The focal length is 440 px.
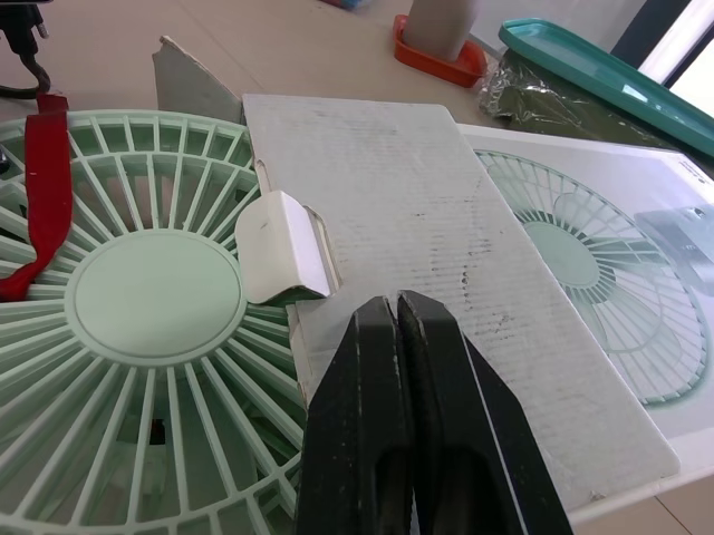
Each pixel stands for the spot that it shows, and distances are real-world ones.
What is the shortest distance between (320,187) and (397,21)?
449mm

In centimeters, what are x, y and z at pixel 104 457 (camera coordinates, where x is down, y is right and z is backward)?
(3.6, -4.8, -8.2)

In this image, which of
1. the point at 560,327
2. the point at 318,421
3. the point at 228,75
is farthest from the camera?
the point at 228,75

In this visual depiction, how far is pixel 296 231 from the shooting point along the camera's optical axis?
0.359ft

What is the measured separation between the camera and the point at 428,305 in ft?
0.302

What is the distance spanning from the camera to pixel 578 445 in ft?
0.325

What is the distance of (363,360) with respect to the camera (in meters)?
0.071

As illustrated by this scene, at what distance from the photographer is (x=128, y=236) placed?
0.113m

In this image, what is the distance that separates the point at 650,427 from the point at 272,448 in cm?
9.2

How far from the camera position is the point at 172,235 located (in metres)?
0.118

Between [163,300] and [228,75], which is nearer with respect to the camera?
[163,300]

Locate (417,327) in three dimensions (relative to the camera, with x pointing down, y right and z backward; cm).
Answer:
(1.1, 1.0, -7.9)

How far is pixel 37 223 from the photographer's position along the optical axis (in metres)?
0.106

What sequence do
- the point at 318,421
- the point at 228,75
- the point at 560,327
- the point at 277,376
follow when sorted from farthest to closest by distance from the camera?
the point at 228,75 > the point at 560,327 > the point at 277,376 > the point at 318,421

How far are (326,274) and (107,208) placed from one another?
0.061m

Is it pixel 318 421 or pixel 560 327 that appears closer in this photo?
pixel 318 421

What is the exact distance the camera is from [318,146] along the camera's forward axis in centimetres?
14.2

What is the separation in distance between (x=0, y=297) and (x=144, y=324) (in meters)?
0.030

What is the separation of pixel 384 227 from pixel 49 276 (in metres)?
0.086

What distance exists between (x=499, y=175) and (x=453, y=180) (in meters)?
0.034

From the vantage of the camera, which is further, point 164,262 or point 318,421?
point 164,262

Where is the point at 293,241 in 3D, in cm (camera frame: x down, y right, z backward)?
(-0.7, -1.6, -10.6)

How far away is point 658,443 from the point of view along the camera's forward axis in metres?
0.105
